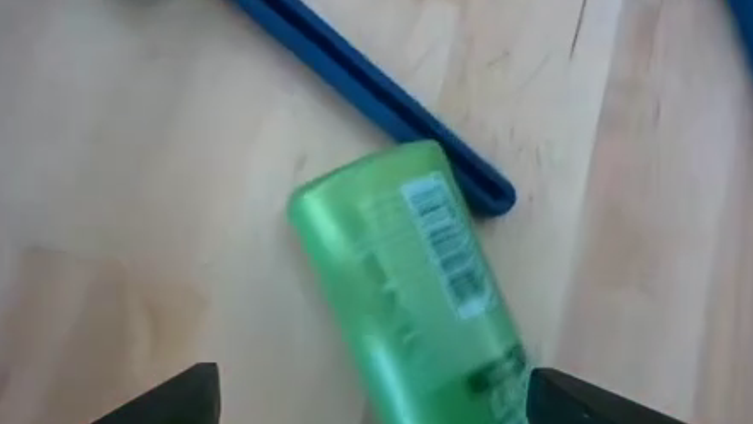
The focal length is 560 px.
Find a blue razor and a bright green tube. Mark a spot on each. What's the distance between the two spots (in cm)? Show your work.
Blue razor: pixel (356, 86), depth ≈ 13.9 cm
Bright green tube: pixel (432, 346), depth ≈ 11.5 cm
Offset across the image ≈ 6.5 cm
Depth offset = 13.9 - 11.5 = 2.4 cm
Straight-line distance = √(offset across the image² + depth offset²) = √(6.5² + 2.4²) = 6.9 cm
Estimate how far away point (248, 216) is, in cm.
13.7
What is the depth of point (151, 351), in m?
0.129
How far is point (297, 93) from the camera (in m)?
0.143
